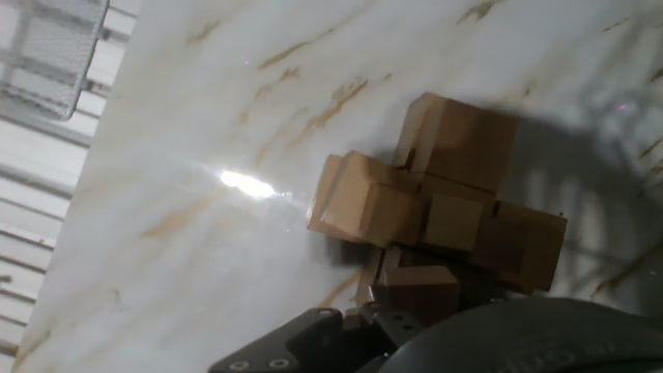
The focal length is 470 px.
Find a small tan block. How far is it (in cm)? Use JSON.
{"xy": [454, 216], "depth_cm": 27.3}
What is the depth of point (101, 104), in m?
0.387
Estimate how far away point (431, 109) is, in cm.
32.7
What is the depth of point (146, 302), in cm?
39.2
